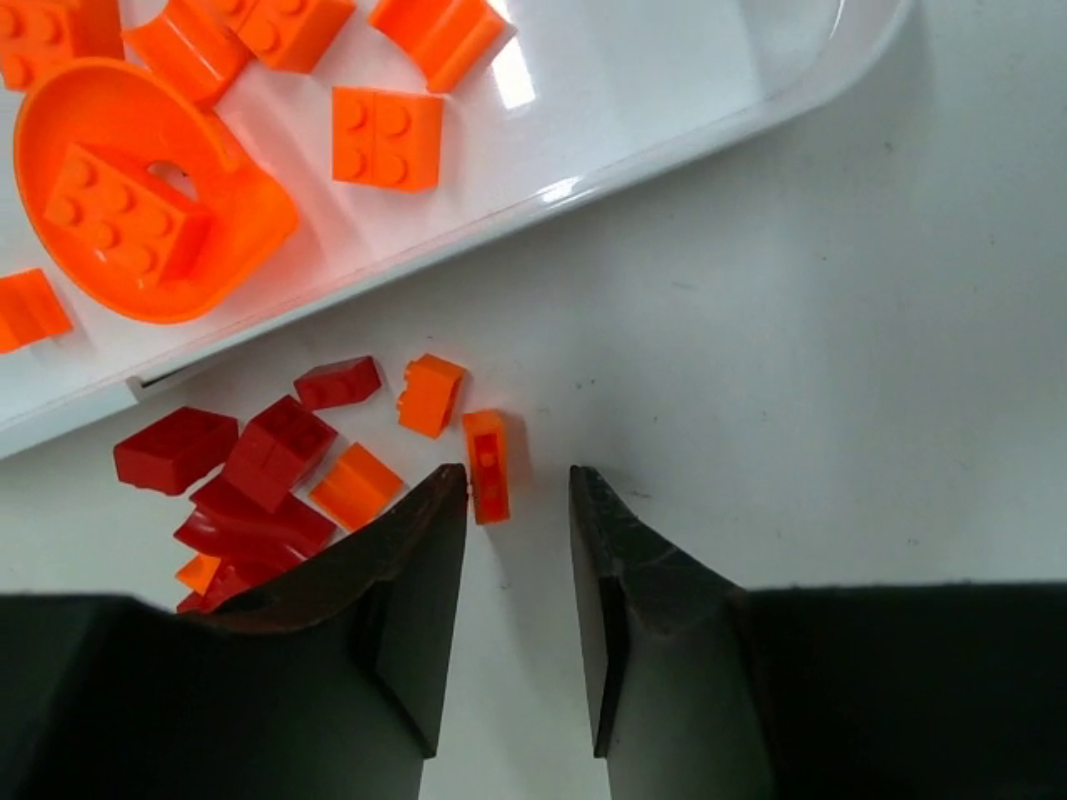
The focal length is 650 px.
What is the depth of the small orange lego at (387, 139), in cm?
11.1
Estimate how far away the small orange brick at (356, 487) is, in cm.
16.2
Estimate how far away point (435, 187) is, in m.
0.13
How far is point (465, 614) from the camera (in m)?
0.17
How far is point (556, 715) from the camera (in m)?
0.18
